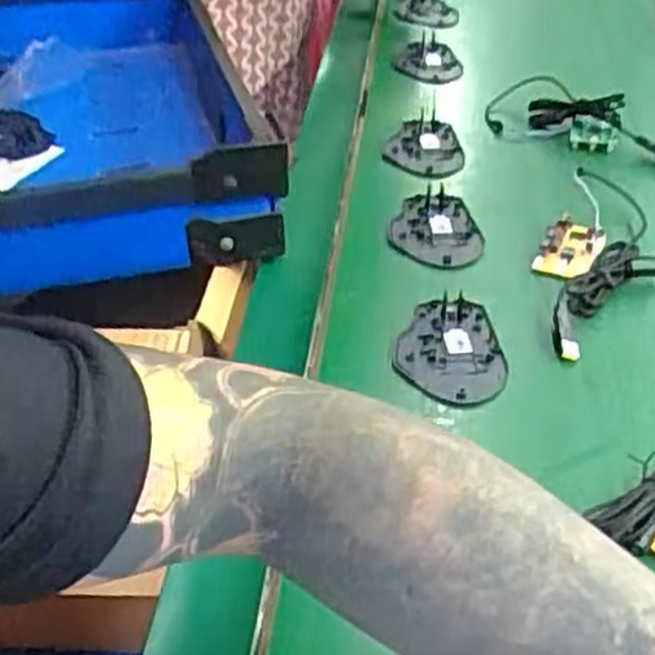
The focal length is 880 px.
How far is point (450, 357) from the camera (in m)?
0.602
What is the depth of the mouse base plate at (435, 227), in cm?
72.9
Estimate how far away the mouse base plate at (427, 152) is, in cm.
84.4
